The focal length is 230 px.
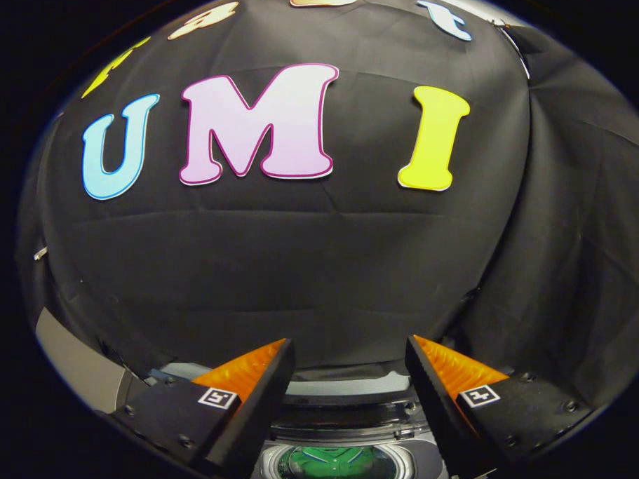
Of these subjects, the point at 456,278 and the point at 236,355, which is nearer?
the point at 456,278

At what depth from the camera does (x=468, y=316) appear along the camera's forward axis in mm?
715

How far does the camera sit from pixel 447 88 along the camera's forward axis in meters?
0.361

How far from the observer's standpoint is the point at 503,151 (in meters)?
0.432

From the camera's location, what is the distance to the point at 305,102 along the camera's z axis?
0.391 meters

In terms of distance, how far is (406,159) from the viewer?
0.464 meters

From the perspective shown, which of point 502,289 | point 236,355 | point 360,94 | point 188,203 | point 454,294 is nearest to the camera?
point 360,94

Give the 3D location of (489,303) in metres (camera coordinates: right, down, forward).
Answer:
(0.612, 0.270, 0.622)

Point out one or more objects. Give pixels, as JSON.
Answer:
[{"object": "washing machine", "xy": [347, 440]}]

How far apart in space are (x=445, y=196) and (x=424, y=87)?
0.336 metres

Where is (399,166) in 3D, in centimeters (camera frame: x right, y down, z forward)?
(17.8, -19.6, 47.3)

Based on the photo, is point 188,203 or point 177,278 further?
point 177,278

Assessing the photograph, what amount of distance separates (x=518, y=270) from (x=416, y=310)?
15.63 inches

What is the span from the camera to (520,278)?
1.630ft

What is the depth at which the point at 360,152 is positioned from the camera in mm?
455

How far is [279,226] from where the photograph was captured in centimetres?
53.2

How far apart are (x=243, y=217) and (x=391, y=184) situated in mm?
360

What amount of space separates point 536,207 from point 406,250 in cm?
45.3
